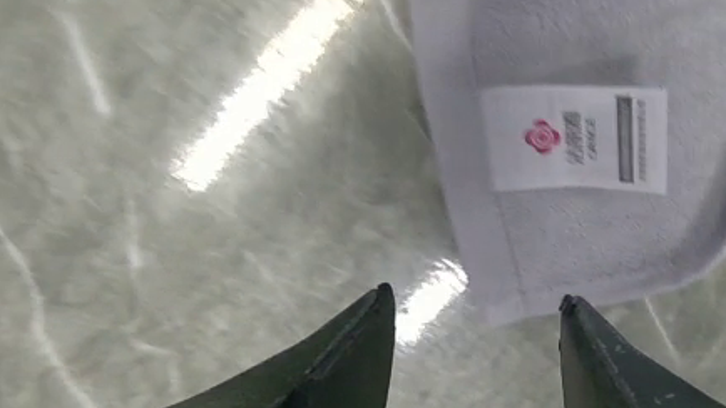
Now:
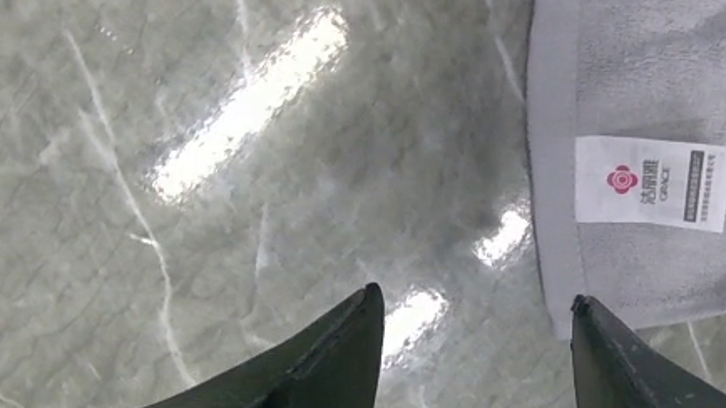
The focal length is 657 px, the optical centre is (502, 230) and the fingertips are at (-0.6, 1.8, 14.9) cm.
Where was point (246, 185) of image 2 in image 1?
[103, 176]
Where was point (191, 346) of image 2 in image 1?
[75, 359]
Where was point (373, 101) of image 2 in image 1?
[234, 67]
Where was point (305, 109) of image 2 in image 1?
[155, 84]
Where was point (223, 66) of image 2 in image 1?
[50, 40]
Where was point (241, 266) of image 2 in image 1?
[114, 268]
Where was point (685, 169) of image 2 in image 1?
[612, 120]
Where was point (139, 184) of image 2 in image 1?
out of view
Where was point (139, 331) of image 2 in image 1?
[15, 346]
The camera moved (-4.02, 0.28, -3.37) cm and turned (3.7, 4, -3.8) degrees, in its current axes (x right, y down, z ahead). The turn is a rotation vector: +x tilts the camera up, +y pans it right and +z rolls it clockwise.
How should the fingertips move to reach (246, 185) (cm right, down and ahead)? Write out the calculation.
In image 1: (103, 176)
Lens distortion: small
Corrected for the turn = (103, 176) rotated by (-3.7, -4, 3.8) degrees = (43, 188)
Disparity in x = 43 - 246 = -203 px
Pixels from centre = 43 - 502 = -459 px
Depth = (focal length * move right - pixels from centre * move ahead) / disparity = (657 * (-4.02) - (-459) * (-3.37)) / (-203) = (-2641.14 - 1546.83) / (-203) = -4187.97 / (-203) = 20.6 cm
Right of the camera = (x - centre x) * depth / focal length = (246 - 502) * 20.6 / 657 = -8.0 cm
Down from the camera = (y - centre y) * depth / focal length = (185 - 230) * 20.6 / 657 = -1.4 cm
Offset = (right, down, depth) - fingertips = (-8.0, -1.4, 20.6) - (-0.6, 1.8, 14.9) = (-7.4, -3.2, 5.7) cm
If I closed now, would that point be between the fingertips? no
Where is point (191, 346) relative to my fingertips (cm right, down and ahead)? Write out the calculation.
In image 1: (75, 359)
Lens distortion: small
Corrected for the turn = (75, 359) rotated by (-3.7, -4, 3.8) degrees = (-10, 379)
Disparity in x = -10 - 191 = -201 px
Pixels from centre = -10 - 502 = -512 px
Depth = (focal length * move right - pixels from centre * move ahead) / disparity = (657 * (-4.02) - (-512) * (-3.37)) / (-201) = (-2641.14 - 1725.44) / (-201) = -4366.58 / (-201) = 21.7 cm
Right of the camera = (x - centre x) * depth / focal length = (191 - 502) * 21.7 / 657 = -10.3 cm
Down from the camera = (y - centre y) * depth / focal length = (346 - 230) * 21.7 / 657 = 3.8 cm
Offset = (right, down, depth) - fingertips = (-10.3, 3.8, 21.7) - (-0.6, 1.8, 14.9) = (-9.7, 2.0, 6.8) cm
If I closed now, would that point be between the fingertips? no
